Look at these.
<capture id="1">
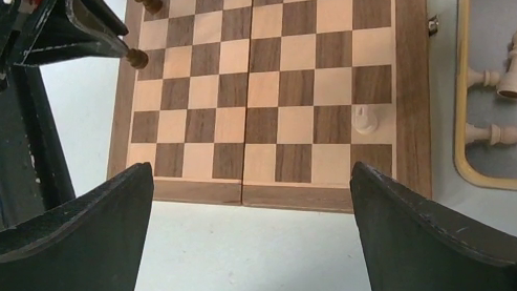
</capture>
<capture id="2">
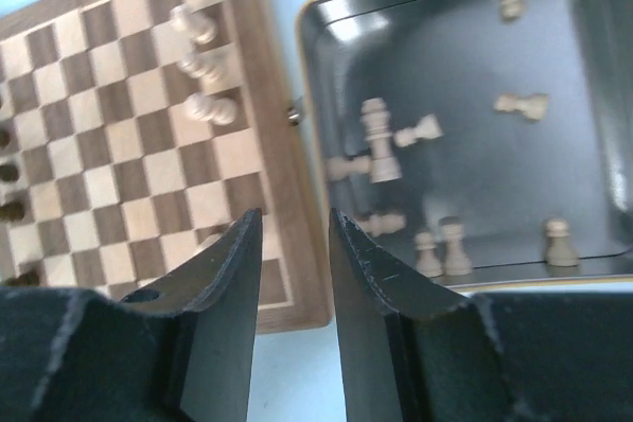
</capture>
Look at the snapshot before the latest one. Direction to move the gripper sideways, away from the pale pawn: left.
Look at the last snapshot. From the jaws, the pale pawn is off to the right as seen in the photo.
